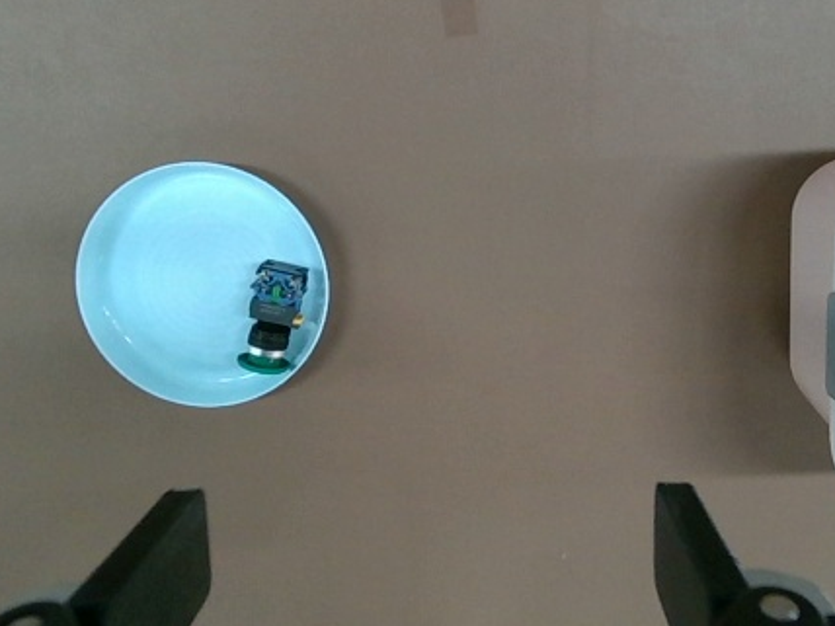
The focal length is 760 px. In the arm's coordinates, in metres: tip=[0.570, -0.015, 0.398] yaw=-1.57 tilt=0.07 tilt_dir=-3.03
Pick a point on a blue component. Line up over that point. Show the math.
Blue component: at (274, 311)
Going straight down, the gripper lands at: (466, 209)
Offset right in the picture ≈ -0.139 m
Offset up in the picture ≈ -0.066 m
Picture right, in the arm's axes = (cos(yaw), sin(yaw)) = (cos(-1.57), sin(-1.57)) = (0.001, -1.000)
Picture up, in the arm's axes = (-sin(yaw), cos(yaw)) = (1.000, 0.001)
Move = offset right · picture right + offset up · picture up = -0.139 · (0.001, -1.000) + (-0.066) · (1.000, 0.001) = (-0.066, 0.139) m
Goal = tip + move = (0.570, -0.015) + (-0.066, 0.139) = (0.504, 0.124) m
Length of the move = √((-0.066)² + 0.139²) = 0.154 m
Lined up to begin with (within 0.02 m)? 0.154 ≥ 0.02, so no
